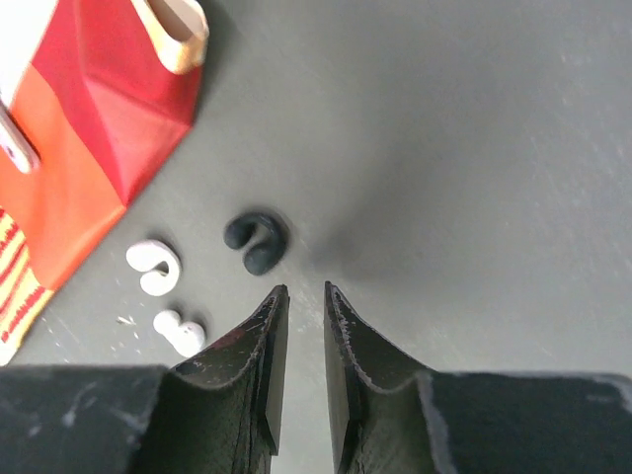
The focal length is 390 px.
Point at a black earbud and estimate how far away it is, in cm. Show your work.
Position in the image: (267, 254)
Opposite edges: (239, 216), (277, 263)
Apparent size = √((277 − 239)² + (263 − 216)²) = 60 px
Real size ≈ 2.5 cm
Depth = focal length × real size ÷ apparent size = 390 × 2.5 ÷ 60 = 16.2 cm
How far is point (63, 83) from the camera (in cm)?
17.6
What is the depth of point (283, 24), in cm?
13.3
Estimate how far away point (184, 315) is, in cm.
20.3
